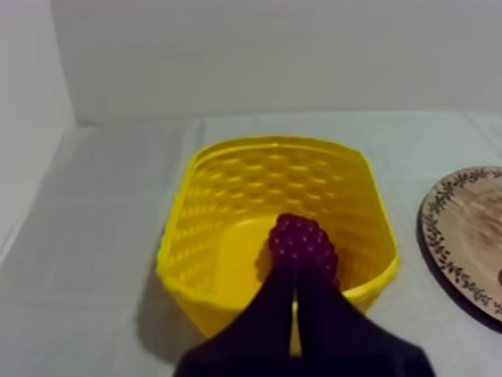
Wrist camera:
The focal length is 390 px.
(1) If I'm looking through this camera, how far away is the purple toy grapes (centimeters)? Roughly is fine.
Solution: 41 cm
